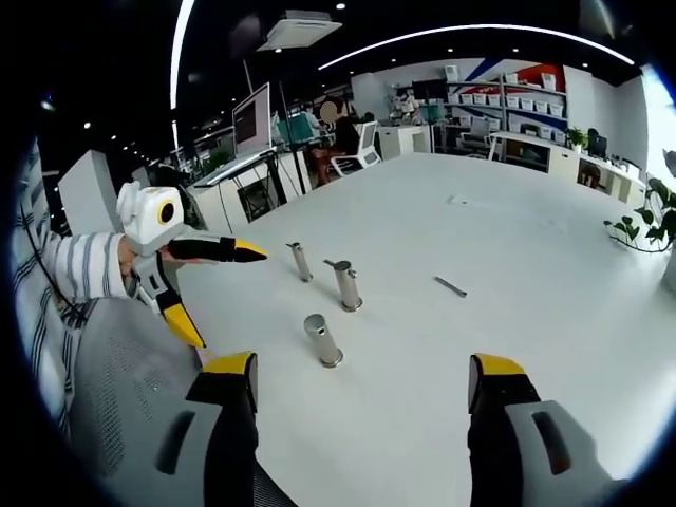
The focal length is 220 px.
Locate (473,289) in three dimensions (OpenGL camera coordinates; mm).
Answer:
(159, -40, -261)

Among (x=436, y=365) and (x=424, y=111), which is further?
(x=424, y=111)

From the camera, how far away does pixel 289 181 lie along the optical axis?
6.795 feet

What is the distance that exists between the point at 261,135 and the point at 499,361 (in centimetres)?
83.2

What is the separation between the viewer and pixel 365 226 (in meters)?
0.452

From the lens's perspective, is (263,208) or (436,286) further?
(263,208)

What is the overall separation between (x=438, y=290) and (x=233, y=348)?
0.278 metres

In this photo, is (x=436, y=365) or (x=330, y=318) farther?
(x=330, y=318)

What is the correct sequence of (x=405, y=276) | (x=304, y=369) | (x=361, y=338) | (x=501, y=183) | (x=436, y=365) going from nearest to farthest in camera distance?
(x=436, y=365)
(x=304, y=369)
(x=361, y=338)
(x=405, y=276)
(x=501, y=183)

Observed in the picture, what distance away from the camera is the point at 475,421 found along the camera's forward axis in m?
0.064

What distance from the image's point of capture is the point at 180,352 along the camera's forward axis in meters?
0.236

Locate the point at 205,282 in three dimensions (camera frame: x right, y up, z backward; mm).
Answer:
(-301, -48, -387)

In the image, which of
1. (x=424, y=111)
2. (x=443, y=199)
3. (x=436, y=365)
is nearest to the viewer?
(x=436, y=365)

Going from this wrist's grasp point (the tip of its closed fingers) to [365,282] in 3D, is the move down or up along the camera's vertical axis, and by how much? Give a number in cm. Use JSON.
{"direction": "up", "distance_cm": 2.9}

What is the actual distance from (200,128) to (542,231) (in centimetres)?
559.4

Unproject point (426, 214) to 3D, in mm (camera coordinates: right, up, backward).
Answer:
(157, 93, -451)

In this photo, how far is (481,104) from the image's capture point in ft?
11.291

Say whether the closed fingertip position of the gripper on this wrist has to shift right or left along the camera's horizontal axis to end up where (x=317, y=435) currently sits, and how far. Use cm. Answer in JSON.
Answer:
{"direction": "left", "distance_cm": 3.5}

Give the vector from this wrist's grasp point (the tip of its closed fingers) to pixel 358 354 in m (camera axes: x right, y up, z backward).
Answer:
(0.003, -0.039, -0.096)

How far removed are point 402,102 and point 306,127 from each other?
327.6 cm

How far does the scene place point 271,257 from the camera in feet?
1.366

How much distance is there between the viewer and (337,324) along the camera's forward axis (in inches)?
10.20

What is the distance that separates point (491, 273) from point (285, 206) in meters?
0.579

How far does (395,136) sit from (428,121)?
0.976 metres

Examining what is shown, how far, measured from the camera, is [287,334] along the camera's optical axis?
0.258 m

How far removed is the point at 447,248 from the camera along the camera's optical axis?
1.126 feet

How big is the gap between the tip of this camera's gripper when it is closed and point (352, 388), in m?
0.090
